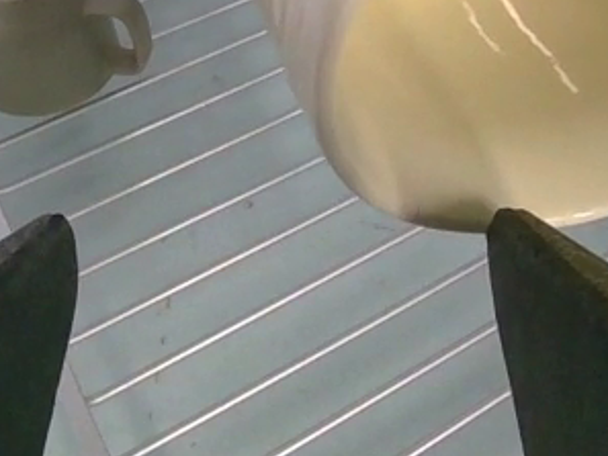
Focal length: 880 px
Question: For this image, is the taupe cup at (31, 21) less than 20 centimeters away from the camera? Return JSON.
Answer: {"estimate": false}

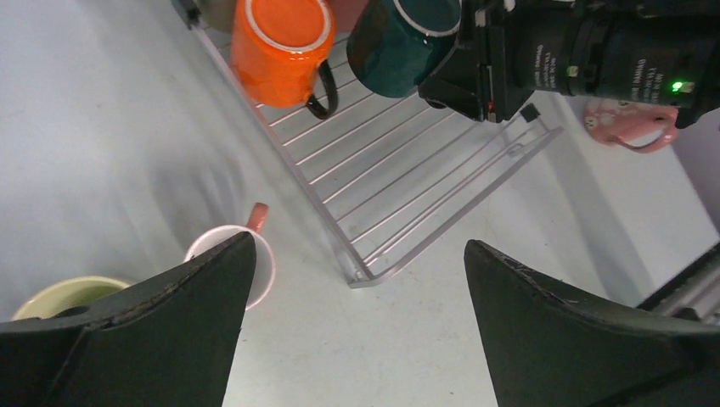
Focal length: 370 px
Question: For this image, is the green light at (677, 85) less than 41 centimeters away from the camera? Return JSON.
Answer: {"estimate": true}

